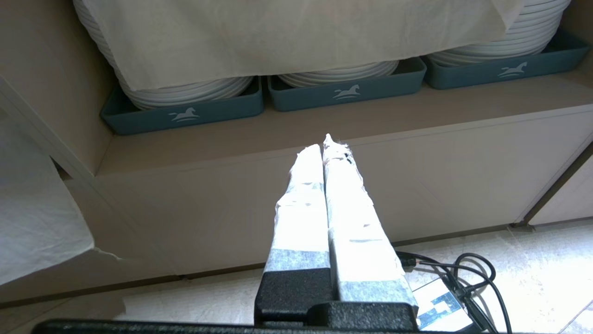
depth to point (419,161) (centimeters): 49
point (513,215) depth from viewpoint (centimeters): 69
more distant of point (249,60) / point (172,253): point (172,253)
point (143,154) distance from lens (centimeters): 45
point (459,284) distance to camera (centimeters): 64
